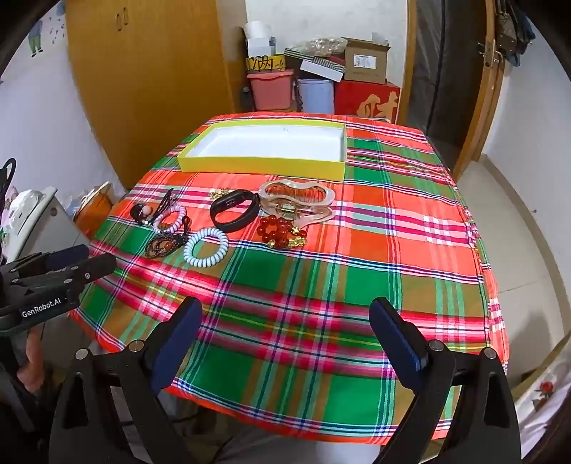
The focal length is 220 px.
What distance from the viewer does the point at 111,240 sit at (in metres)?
0.266

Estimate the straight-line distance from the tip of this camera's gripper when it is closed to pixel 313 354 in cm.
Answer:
7.3

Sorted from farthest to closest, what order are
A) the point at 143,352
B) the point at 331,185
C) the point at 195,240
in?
the point at 331,185, the point at 195,240, the point at 143,352

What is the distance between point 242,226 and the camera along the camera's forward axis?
0.844 feet

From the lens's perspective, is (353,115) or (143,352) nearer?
(143,352)

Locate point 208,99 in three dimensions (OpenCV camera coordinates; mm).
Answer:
(-305, -568, 719)

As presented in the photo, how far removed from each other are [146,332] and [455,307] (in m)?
0.322

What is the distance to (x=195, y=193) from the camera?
31.1cm

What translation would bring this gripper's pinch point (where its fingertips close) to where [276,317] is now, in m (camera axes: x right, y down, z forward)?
(-0.008, 0.033, 0.060)

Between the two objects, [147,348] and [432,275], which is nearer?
[147,348]

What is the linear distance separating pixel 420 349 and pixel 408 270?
0.164 metres

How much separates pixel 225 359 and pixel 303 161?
0.257 m

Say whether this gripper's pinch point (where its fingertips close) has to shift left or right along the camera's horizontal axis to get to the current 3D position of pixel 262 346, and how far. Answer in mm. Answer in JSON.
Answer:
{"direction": "left", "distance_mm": 20}

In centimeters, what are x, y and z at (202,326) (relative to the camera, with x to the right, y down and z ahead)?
(-7.6, 8.1, 18.5)

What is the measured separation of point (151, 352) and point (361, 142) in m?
0.443

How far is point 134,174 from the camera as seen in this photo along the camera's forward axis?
1001 millimetres

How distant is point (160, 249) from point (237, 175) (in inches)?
6.48

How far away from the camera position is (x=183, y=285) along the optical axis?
214 mm

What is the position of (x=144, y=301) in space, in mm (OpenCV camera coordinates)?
(-155, 68, 202)

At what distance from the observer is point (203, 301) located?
202 mm

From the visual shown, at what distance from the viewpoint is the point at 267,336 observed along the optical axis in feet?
0.584

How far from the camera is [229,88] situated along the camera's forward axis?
0.693m

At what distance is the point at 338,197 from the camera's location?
28.2 centimetres

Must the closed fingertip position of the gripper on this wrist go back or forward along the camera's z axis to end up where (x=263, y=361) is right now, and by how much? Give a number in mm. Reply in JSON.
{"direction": "forward", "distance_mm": 34}

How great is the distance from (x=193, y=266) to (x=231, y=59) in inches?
34.50

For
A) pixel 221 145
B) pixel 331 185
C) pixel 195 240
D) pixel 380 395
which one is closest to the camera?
pixel 380 395

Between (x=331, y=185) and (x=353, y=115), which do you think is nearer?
(x=331, y=185)
